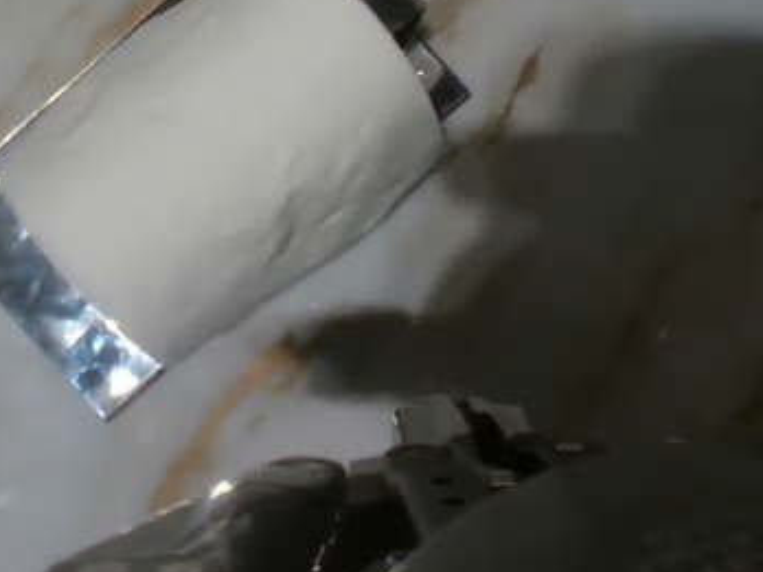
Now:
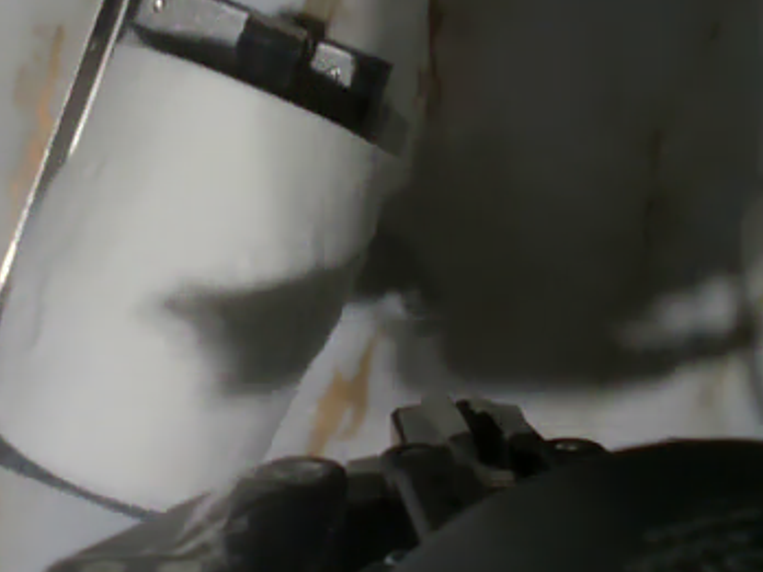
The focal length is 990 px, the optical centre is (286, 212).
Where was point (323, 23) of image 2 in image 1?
[431, 28]
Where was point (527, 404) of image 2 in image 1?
hidden
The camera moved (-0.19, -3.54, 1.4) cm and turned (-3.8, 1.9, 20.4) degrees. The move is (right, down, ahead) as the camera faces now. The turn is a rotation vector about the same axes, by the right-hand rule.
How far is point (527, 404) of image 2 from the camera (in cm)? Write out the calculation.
Match in image 1: hidden, so can't triangulate
Depth by eye: about 36.7 cm
